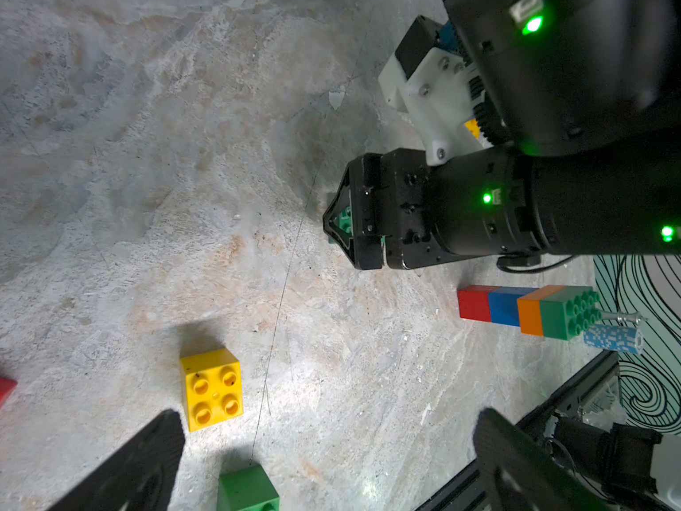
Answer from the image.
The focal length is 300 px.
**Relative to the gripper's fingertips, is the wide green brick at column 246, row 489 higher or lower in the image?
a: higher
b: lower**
b

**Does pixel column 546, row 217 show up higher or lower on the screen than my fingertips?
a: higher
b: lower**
a

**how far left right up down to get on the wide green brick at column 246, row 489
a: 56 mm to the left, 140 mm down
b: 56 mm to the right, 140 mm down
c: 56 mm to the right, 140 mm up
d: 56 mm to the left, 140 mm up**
a

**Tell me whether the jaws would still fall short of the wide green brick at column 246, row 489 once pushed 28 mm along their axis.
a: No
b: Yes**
b

